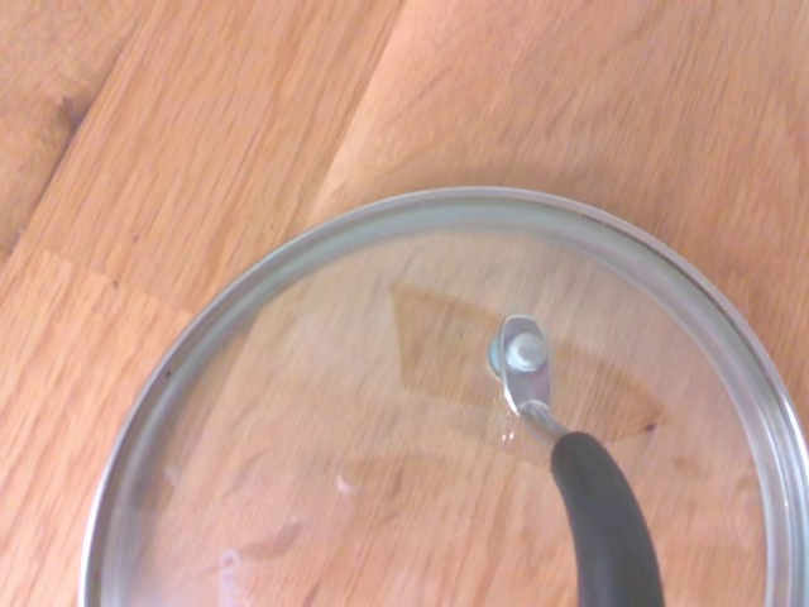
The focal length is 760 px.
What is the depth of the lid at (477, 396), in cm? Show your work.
Physical span ≈ 14.7 cm
Edges: (140, 398), (786, 396)
Apparent span = √((786 − 140)² + (398 − 396)²) = 646 px
Distance from the camera = focal length × physical span / apparent span = 760 × 14.7 / 646 = 17.3 cm
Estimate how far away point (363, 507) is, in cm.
16.4
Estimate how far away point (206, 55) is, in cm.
16.3
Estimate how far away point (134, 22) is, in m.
0.160
